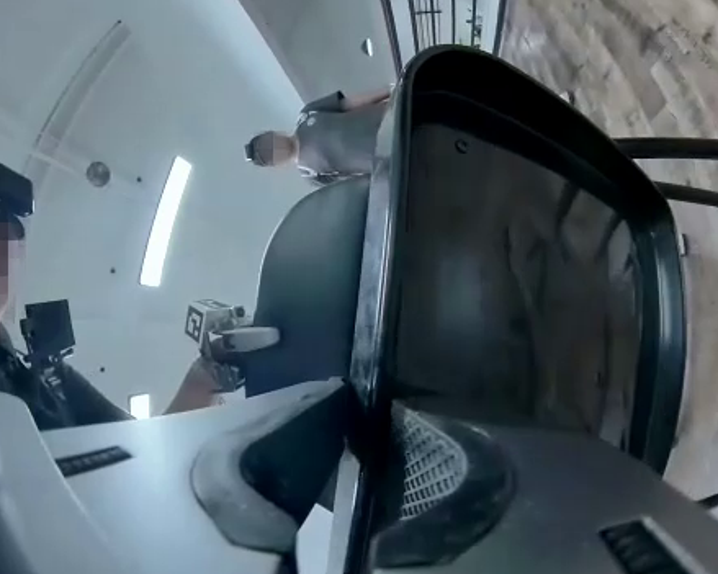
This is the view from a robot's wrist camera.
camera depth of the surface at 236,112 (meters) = 2.64
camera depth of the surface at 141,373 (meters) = 2.32
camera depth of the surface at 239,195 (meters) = 3.52
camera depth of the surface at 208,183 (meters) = 2.92
